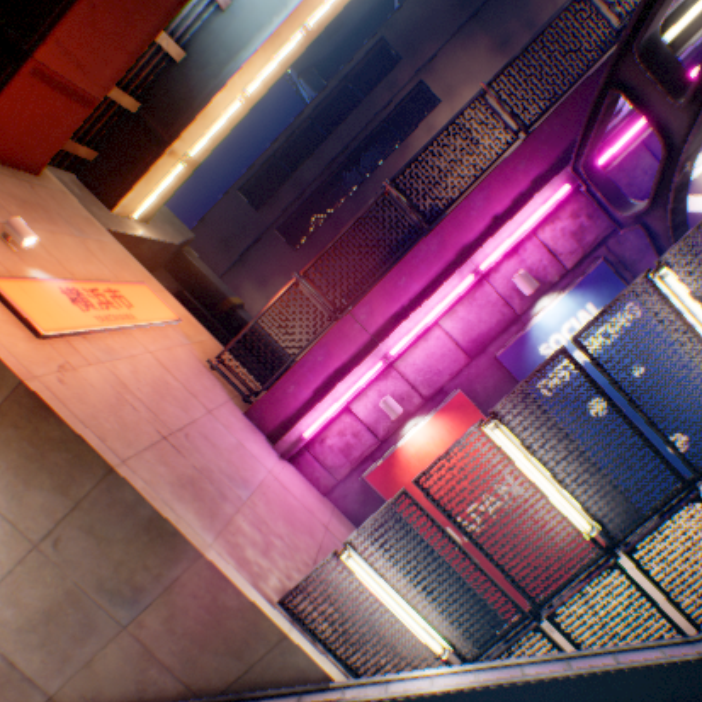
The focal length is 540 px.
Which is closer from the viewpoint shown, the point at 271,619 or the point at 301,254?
the point at 271,619

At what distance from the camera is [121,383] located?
8.42m

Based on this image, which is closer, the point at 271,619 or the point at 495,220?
the point at 271,619

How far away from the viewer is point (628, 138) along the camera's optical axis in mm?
8687

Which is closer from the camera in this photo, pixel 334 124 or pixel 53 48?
pixel 53 48

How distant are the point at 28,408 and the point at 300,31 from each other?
43.1 ft

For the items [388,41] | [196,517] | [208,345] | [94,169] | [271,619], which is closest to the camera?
[271,619]

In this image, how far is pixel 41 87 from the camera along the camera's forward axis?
34.7ft

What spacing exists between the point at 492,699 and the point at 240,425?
251 inches

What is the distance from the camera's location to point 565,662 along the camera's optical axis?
6.17 metres

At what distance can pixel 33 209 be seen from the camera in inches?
427

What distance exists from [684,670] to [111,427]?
7.59m

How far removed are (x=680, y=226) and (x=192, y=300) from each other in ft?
53.8

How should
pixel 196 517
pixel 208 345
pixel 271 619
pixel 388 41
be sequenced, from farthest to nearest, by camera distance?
pixel 388 41
pixel 208 345
pixel 196 517
pixel 271 619

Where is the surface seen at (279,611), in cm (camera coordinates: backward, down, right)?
(-700, 342, -91)

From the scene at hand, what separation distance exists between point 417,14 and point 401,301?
2533 centimetres

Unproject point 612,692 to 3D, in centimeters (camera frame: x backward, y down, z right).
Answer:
(-586, 396, 303)

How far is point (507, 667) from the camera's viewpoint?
630cm

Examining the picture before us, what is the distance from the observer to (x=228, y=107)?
52.5ft

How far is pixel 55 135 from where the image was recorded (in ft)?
38.7

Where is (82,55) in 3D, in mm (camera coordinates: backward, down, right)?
(-10709, -5378, -4876)

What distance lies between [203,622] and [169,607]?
1.55ft

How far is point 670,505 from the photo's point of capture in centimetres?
638
